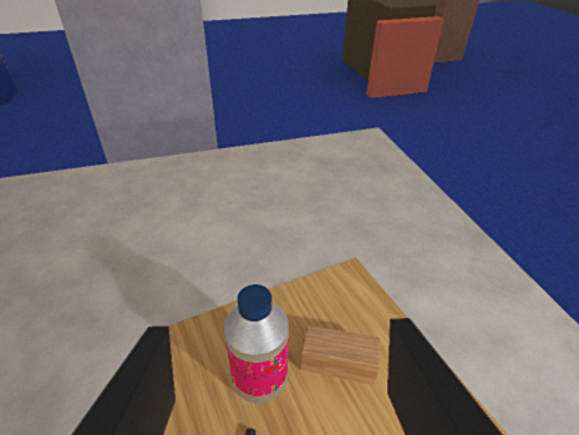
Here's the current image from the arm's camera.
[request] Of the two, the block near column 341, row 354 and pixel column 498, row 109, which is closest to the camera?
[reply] The block near column 341, row 354
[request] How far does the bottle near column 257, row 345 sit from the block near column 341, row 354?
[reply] 105 mm
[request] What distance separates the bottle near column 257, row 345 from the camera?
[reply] 337 mm
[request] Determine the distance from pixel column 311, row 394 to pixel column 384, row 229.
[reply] 285 mm
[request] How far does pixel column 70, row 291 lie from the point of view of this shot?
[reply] 502 mm
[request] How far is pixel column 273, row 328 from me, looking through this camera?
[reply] 342 mm
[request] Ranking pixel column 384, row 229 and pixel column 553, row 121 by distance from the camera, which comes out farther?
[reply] Pixel column 553, row 121
